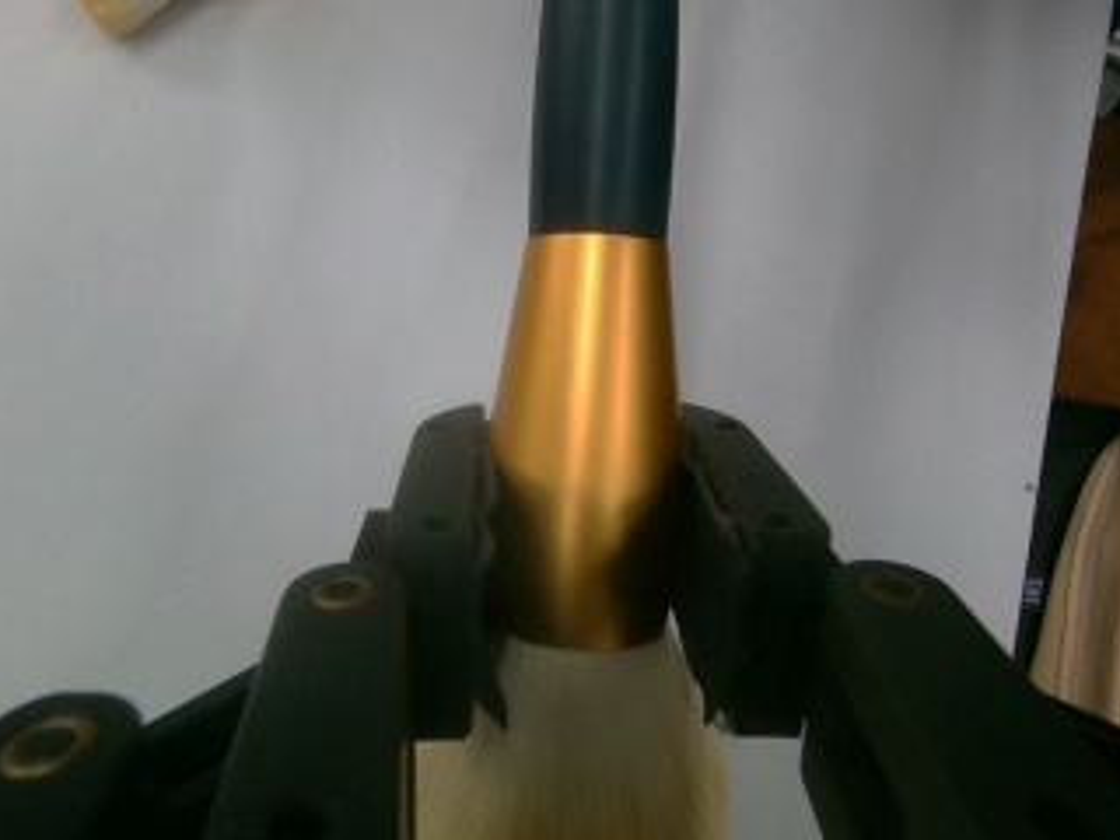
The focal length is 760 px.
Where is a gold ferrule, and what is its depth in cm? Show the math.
Pixel: (582, 428)
Edge pixels: (586, 236), (586, 649)
Apparent size = 649 - 236 = 413 px
Actual size ~ 4.1 cm
Distance from the camera = focal length * actual size / apparent size = 760 * 4.1 / 413 = 7.5 cm
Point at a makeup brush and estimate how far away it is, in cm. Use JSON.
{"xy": [600, 768], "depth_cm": 7.4}
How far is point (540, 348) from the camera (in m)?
0.08
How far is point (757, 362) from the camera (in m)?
0.22
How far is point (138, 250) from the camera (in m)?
0.22
